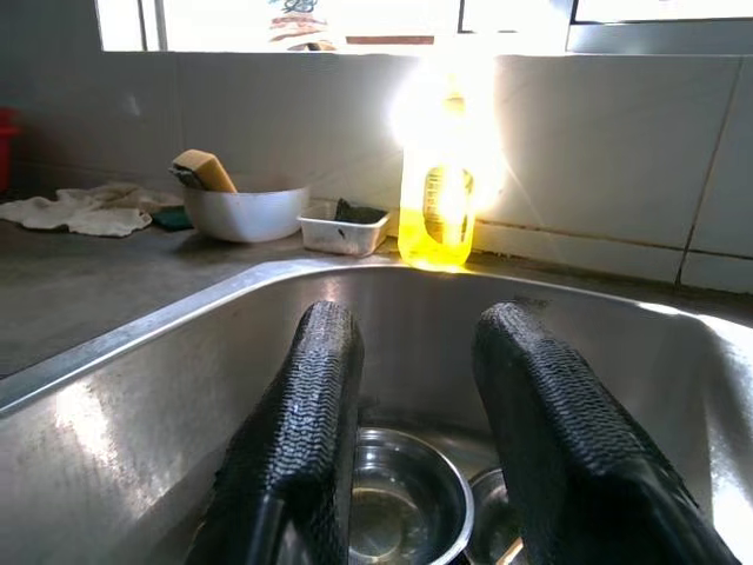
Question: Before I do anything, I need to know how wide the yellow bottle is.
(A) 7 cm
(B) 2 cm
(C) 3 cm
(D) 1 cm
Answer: A

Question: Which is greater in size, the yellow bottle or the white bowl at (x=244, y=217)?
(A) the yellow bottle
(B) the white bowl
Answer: A

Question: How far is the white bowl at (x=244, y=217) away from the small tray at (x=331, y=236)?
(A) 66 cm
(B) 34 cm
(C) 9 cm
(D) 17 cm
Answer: C

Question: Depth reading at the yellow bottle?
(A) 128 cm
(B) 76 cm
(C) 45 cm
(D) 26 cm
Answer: C

